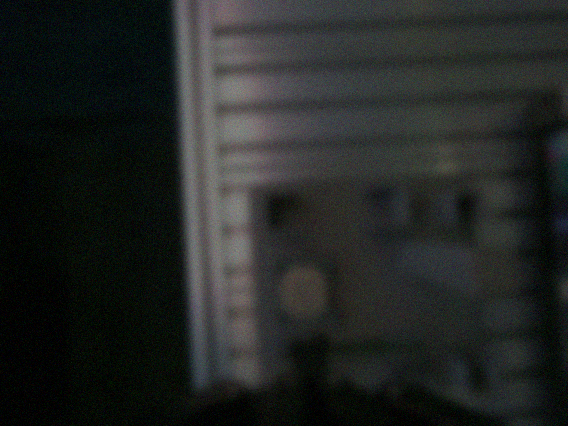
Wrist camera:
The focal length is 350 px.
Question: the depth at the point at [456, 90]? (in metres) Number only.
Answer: 0.351

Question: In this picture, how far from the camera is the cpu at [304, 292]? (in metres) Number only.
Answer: 0.322

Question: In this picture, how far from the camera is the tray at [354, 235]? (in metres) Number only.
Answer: 0.340

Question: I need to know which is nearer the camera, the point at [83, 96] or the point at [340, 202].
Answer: point at [340, 202]

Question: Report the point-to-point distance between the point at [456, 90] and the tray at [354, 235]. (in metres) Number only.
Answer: 0.180

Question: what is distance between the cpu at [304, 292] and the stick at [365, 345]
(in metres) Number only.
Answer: 0.077

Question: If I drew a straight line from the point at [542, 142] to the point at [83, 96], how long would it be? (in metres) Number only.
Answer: 1.307

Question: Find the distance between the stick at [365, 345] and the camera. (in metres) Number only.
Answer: 0.328

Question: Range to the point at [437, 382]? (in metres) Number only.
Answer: 0.326

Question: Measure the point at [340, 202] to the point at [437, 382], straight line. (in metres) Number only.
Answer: 0.192

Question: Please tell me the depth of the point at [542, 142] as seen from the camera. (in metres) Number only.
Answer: 0.333

